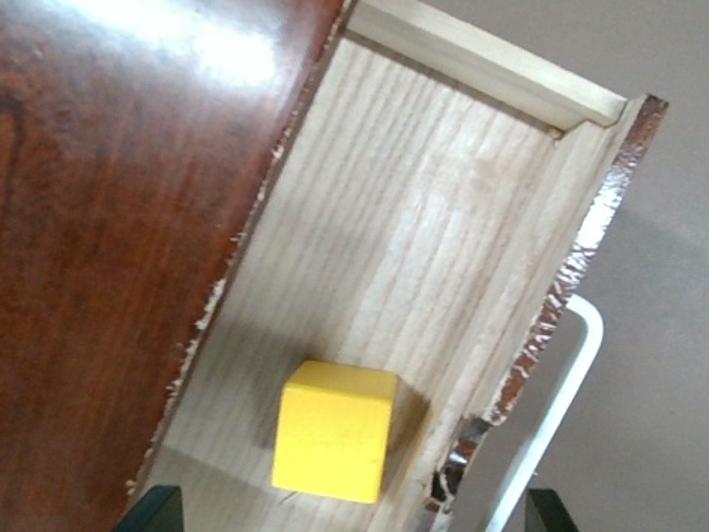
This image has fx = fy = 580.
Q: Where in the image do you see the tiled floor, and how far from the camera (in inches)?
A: I can't answer that: there isn't a tiled floor in the photo.
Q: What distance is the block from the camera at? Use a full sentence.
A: Along the camera's viewing axis, the block is 10.0 inches out.
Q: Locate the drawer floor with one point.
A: (431, 233)
